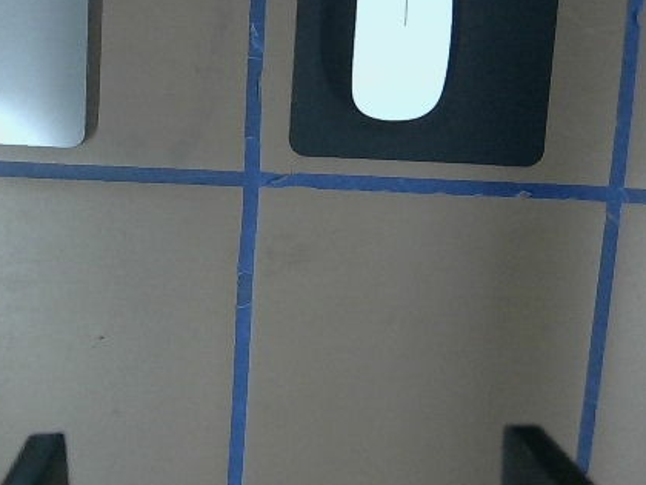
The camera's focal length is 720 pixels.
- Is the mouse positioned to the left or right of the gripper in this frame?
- Right, I think.
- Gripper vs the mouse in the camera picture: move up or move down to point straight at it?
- Looks like up.
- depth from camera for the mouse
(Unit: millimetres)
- I'd say 428 millimetres.
